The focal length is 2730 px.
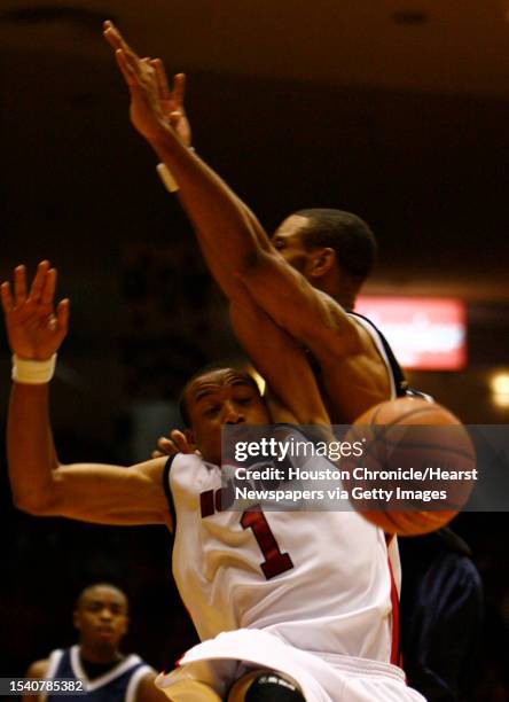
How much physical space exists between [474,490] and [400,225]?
9617mm

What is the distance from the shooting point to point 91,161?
16.1m

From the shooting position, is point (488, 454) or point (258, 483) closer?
point (258, 483)

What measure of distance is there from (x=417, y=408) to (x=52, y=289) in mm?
873

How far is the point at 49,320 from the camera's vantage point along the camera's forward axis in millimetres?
6246

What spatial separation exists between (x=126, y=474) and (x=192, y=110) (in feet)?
28.1

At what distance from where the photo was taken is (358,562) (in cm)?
613

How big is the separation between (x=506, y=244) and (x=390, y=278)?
142 centimetres

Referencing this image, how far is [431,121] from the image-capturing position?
15.3 m

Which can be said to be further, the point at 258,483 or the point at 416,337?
the point at 416,337

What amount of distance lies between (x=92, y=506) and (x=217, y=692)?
102 cm

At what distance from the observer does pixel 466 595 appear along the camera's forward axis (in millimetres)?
8023

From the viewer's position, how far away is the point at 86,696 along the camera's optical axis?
40.6 ft

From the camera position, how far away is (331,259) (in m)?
7.02

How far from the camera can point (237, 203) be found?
6.13 metres

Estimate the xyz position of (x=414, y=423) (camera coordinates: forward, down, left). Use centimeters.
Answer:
(604, 16, -35)

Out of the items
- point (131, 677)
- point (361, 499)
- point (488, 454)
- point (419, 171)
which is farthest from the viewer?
point (419, 171)

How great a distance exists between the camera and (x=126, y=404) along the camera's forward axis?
19156 millimetres

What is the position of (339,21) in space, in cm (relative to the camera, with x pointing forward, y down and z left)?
(1320, -159, -41)

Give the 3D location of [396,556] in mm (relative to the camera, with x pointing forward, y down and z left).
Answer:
(6879, 518, -356)

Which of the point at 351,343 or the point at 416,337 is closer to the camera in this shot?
the point at 351,343

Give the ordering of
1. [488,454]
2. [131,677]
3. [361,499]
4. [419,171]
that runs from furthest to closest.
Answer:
1. [419,171]
2. [131,677]
3. [488,454]
4. [361,499]

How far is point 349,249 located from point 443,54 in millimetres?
7052
